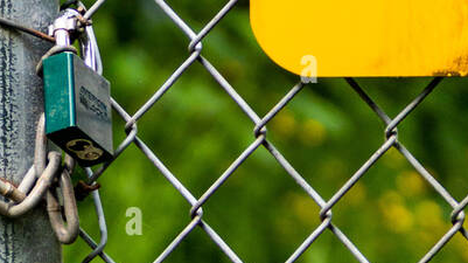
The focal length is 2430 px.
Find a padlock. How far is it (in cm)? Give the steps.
Position in the image: (77, 95)
Edge pixels: (64, 13), (86, 164)
Span in the image = √((86 − 64)² + (164 − 13)²) = 153 px
Real span ≈ 8.2 cm
Depth = focal length × real span / span in the image = 2430 × 8.2 / 153 = 130.2 cm
